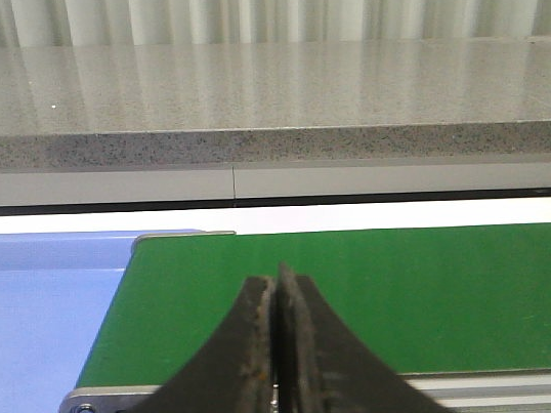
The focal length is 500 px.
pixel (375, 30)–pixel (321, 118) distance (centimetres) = 54.9
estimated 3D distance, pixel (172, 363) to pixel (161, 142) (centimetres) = 32.4
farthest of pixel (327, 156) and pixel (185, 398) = pixel (327, 156)
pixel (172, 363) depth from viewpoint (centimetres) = 27.3
